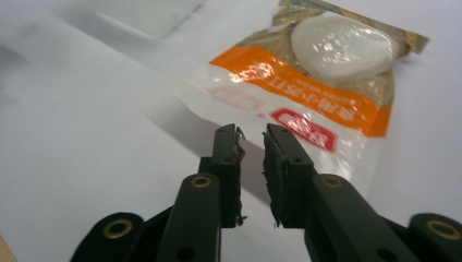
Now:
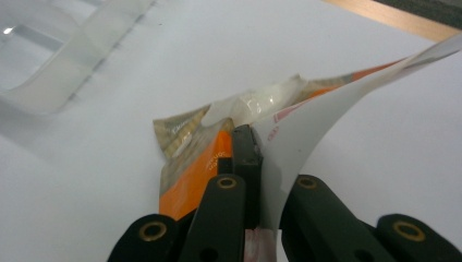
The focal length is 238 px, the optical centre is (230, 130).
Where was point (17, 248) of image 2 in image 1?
[132, 127]
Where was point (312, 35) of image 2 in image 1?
out of view
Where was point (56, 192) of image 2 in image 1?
[162, 92]
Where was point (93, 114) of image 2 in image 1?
[192, 41]
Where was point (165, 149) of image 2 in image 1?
hidden
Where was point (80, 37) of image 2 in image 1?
out of view
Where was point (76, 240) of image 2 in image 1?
[179, 126]
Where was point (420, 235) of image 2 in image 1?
on the gripper
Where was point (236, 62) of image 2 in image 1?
hidden
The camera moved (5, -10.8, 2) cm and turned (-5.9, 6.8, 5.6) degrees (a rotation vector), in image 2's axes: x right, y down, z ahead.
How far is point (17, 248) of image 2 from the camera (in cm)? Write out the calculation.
Same point in image 1: (132, 127)
Lens distortion: small
Corrected for the turn = (132, 127) rotated by (5.9, -6.8, -5.6) degrees = (96, 113)
Disparity in y = 113 - 248 = -135 px
Pixels from centre = 113 - 130 = -17 px
Depth = (focal length * move down - pixels from centre * move ahead) / disparity = (238 * (-10.8) - (-17) * 2) / (-135) = (-2570.4 - (-34)) / (-135) = -2536.4 / (-135) = 18.8 cm
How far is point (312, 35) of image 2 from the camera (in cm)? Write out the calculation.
Same point in image 1: out of view, so can't triangulate
Estimated depth ≈ 27.1 cm
